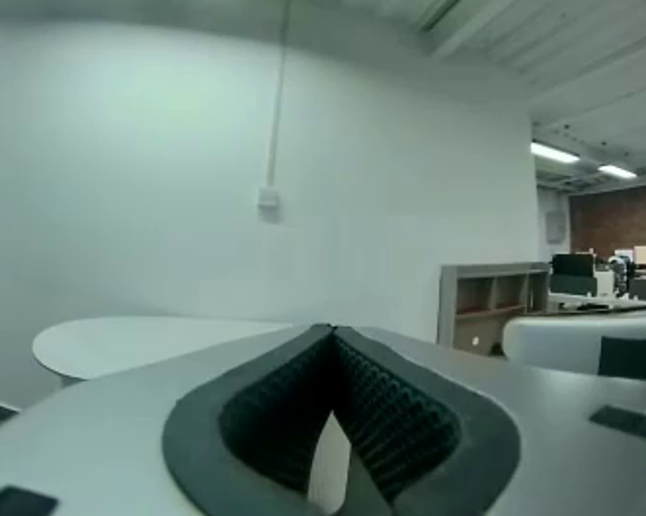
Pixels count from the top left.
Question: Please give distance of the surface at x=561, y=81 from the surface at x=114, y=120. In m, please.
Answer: 3.23

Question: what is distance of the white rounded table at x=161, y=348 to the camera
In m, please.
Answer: 0.91

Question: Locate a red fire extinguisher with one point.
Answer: Not in the image.

